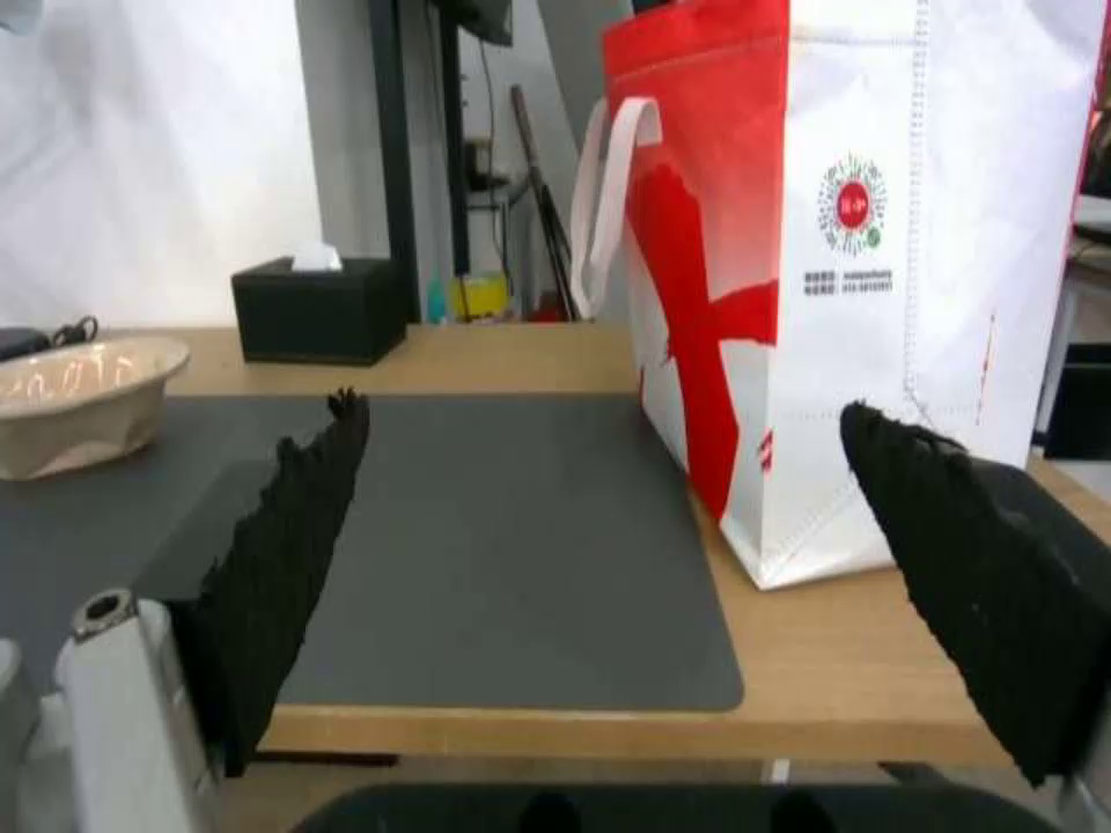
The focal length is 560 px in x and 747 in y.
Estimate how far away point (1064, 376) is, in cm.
126.0
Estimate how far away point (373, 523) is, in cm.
48.1
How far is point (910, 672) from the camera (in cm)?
35.0
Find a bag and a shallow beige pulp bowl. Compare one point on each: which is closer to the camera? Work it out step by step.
Bag: pixel (839, 181), depth ≈ 34.2 cm
Shallow beige pulp bowl: pixel (79, 406), depth ≈ 49.5 cm
Depths: 34.2 < 49.5
Closer: bag
